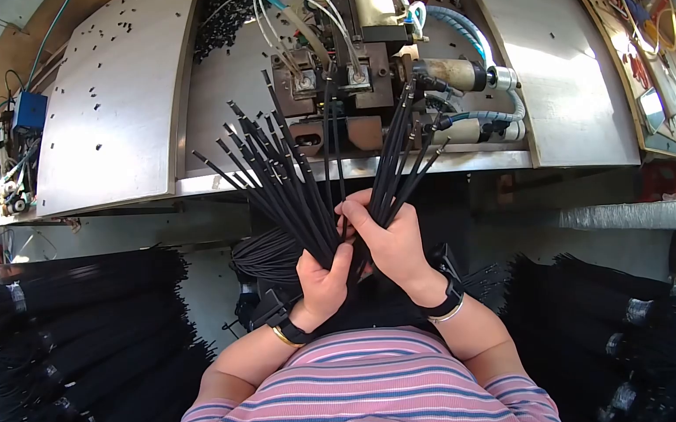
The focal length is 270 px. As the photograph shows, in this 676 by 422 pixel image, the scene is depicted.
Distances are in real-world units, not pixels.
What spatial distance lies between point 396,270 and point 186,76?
42.7 centimetres

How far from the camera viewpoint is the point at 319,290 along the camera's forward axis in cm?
30.8

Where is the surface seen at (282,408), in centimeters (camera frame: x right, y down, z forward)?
(-4.9, 19.1, 20.4)

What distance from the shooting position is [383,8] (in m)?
0.242

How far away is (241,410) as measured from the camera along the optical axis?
7.90 inches

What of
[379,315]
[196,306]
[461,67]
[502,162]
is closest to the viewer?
[461,67]

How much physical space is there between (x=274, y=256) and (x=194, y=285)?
75.9 centimetres

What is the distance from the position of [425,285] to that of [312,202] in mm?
157

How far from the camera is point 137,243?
3.683ft

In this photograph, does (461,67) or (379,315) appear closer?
(461,67)

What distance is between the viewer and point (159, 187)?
31.4 centimetres

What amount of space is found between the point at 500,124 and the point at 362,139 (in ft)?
0.500

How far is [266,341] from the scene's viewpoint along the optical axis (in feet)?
1.130

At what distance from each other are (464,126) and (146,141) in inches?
16.80

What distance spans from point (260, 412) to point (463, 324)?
26.4cm

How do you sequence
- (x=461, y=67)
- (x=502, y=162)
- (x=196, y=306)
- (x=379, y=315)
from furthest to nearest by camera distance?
(x=196, y=306), (x=379, y=315), (x=502, y=162), (x=461, y=67)

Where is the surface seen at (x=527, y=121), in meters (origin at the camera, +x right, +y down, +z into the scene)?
(0.272, -0.123, 0.297)

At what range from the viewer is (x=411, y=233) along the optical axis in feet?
0.899

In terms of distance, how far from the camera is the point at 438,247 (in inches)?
13.42

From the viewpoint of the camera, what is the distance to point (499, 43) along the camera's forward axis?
30.5 cm

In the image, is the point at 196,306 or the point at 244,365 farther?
the point at 196,306

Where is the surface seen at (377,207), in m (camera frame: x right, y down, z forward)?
(0.040, -0.004, 0.269)
